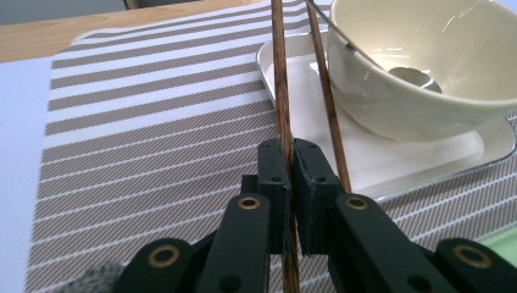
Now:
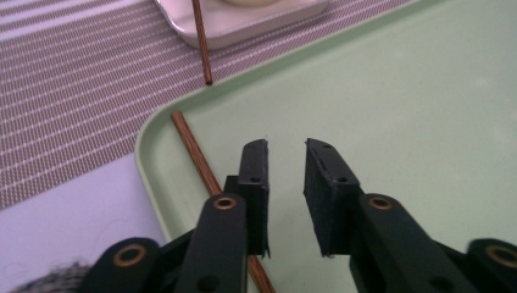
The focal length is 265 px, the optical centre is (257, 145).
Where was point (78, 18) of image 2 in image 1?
[188, 118]
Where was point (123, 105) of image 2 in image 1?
hidden
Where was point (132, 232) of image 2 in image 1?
out of view
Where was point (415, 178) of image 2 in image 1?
out of view
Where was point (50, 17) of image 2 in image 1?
[158, 111]
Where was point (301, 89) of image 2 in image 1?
out of view
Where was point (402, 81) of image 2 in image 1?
out of view
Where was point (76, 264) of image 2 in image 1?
out of view
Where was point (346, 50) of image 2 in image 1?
out of view
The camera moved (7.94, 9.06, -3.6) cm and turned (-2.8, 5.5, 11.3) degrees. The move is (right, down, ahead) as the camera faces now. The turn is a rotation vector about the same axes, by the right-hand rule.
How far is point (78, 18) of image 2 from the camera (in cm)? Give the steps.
Same point in image 1: (188, 118)
Lens distortion: small
With the camera's turn undone = (188, 118) rotated by (2.8, -5.5, -11.3) degrees = (154, 121)
Shift in y = 121 - 18 = 103 px
Pixels from centre = 121 - 145 = -24 px
Depth = (focal length × move down - pixels from centre × move ahead) / shift = (265 × 9.06 - (-24) × (-3.6)) / 103 = (2400.9 - 86.4) / 103 = 2314.5 / 103 = 22.5 cm
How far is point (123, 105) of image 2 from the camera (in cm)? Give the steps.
Same point in image 1: hidden, so can't triangulate
Estimated depth ≈ 17.5 cm
